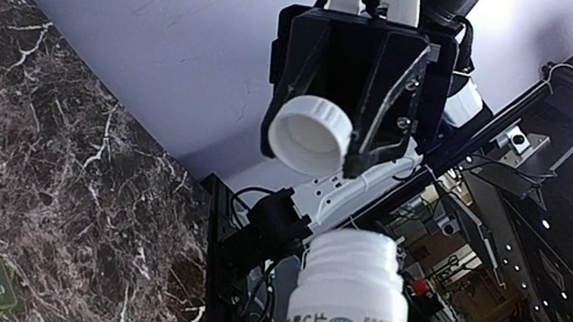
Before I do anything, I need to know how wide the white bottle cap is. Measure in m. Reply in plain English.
Looks like 0.028 metres.
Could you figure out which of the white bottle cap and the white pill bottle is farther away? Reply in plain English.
The white bottle cap is the farther one.
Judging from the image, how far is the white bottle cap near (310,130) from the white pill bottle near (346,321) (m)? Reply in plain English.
0.070 metres
